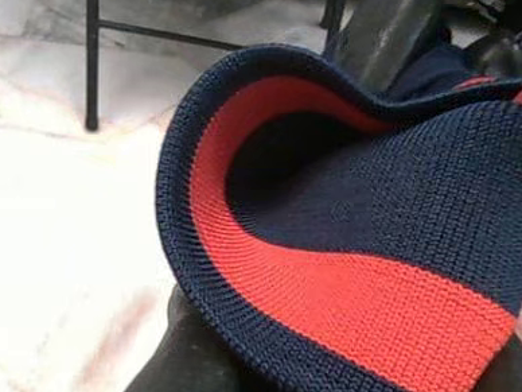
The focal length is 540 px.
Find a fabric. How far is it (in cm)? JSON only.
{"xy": [358, 239], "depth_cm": 6.9}
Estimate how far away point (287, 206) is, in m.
0.082
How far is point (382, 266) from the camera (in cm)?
6.5
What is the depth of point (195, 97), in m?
0.071
